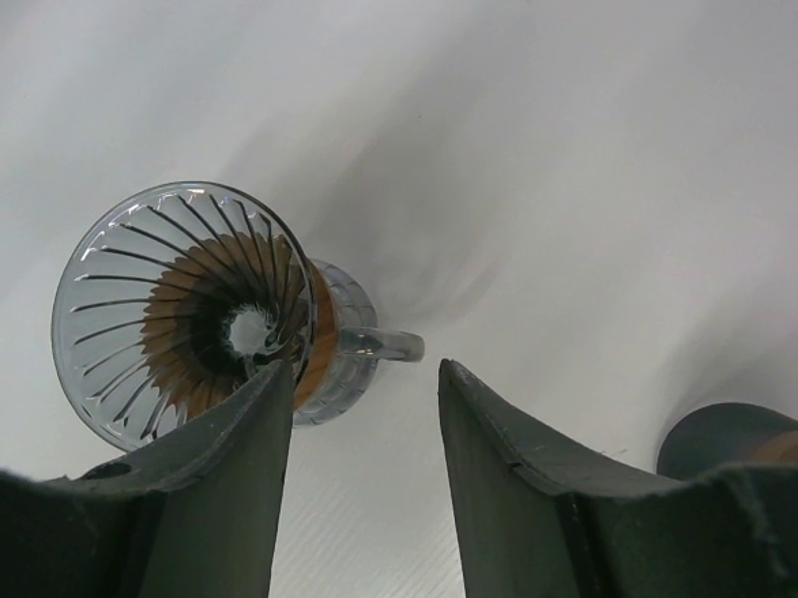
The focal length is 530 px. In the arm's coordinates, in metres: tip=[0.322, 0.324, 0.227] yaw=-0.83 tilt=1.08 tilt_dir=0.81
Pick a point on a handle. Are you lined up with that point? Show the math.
Handle: pixel (357, 341)
Where the gripper would land, going straight down: (412, 395)
Error right in the picture ~ -0.021 m
Error up in the picture ~ 0.025 m
Picture right, in the arm's axes = (cos(yaw), sin(yaw)) = (cos(-0.83), sin(-0.83)) = (0.675, -0.738)
Picture up, in the arm's axes = (-sin(yaw), cos(yaw)) = (0.738, 0.675)
Move = error right * picture right + error up * picture up = -0.021 * (0.675, -0.738) + 0.025 * (0.738, 0.675) = (0.004, 0.032) m
Goal = tip + move = (0.322, 0.324) + (0.004, 0.032) = (0.326, 0.356) m
Distance to move = sqrt(0.004**2 + 0.032**2) = 0.032 m
Lined up (within 0.02 m)? 0.032 >= 0.02, so no
